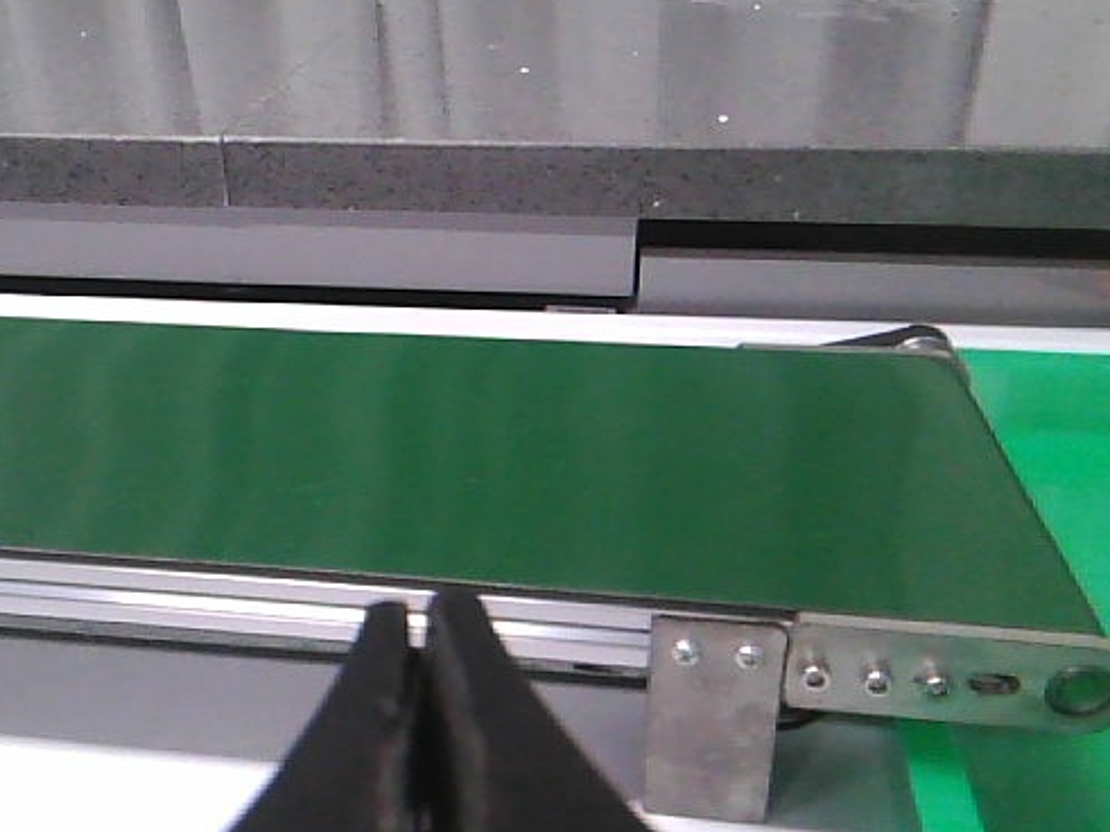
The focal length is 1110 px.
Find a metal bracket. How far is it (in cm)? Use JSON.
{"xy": [715, 692], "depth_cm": 29.5}
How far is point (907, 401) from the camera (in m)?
0.381
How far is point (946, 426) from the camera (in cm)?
36.6
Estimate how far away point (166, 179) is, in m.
0.609
